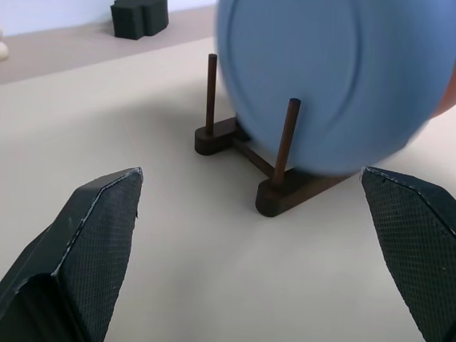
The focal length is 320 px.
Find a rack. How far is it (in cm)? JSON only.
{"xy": [283, 185], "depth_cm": 25.3}
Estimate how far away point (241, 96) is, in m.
0.274
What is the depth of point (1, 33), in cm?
47.2
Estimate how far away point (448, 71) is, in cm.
18.2
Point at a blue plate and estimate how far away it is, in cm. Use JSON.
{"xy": [344, 61], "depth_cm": 19.0}
